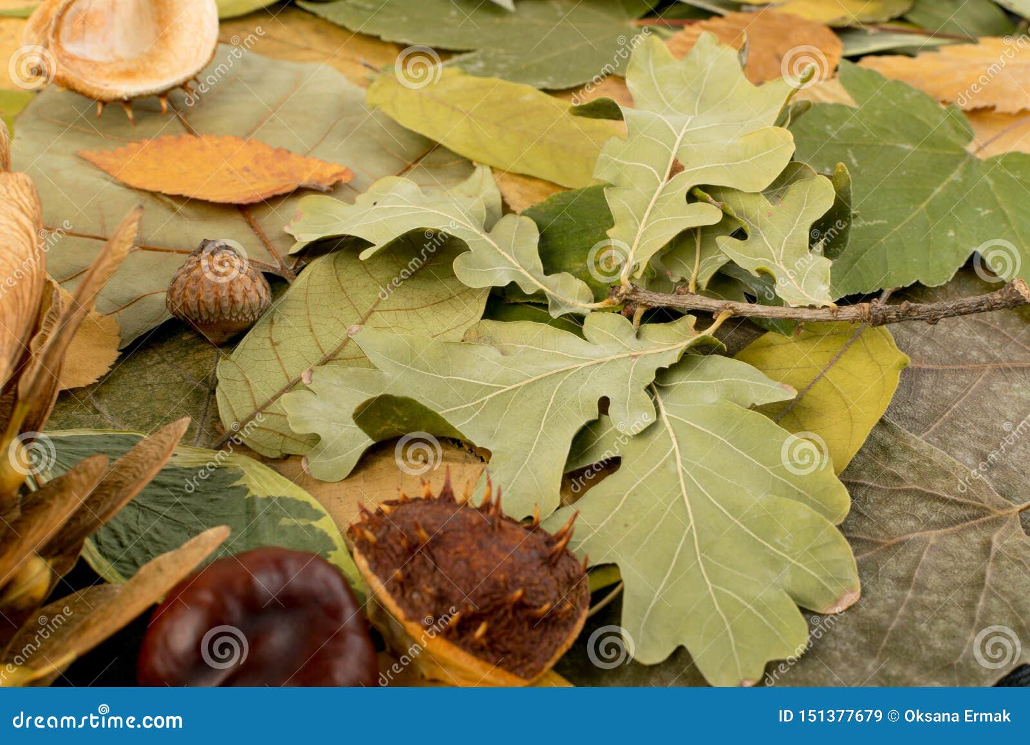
Does the orange leaf at (216, 168) or the spot at pixel (837, 21) sit farther from the camera? Use a full sentence.
=> Of the orange leaf at (216, 168) and the spot at pixel (837, 21), the one sitting further away is the spot at pixel (837, 21).
Answer this for the image: the spot at pixel (141, 534) closer to the camera than the spot at pixel (120, 8)?
=> yep
Checking: how far is the spot at pixel (404, 380) from my camera right now? Roughly is fine. Use a full sentence.
=> The spot at pixel (404, 380) lies at roughly 23 cm from the camera.
Distance, the spot at pixel (120, 8) to the spot at pixel (404, 380)? Roughly is fine. Use a full sentence.
=> Going straight from the spot at pixel (120, 8) to the spot at pixel (404, 380) covers 12 cm.
